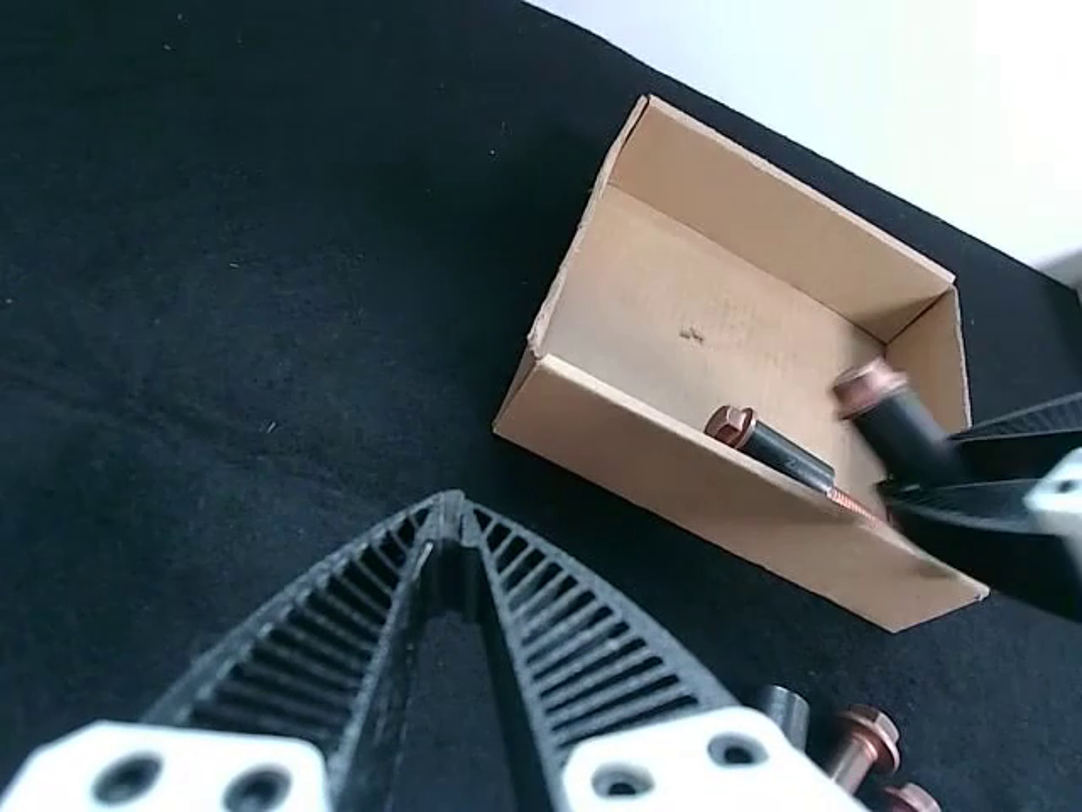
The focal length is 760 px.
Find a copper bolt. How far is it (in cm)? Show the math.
Location: (869, 745)
Endpoints: (841, 744), (898, 761)
Apparent span = √((898 - 841)² + (761 - 744)²) = 59 px
Real span ≈ 1.6 cm
Depth = focal length · real span / apparent span = 760 · 1.6 / 59 = 20.6 cm
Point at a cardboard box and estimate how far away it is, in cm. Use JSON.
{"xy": [715, 283], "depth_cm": 34.9}
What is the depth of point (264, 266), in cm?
24.8
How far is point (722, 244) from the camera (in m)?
0.371
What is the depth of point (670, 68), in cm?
46.3
